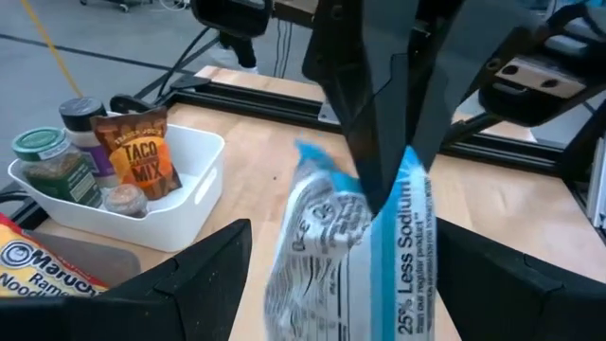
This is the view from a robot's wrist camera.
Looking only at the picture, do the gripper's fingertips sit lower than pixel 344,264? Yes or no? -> no
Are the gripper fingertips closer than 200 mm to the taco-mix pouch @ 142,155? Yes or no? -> no
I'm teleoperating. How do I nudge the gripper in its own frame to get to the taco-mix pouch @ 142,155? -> 201 mm left; 46 mm down; 243 mm forward
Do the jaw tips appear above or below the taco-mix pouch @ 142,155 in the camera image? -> below
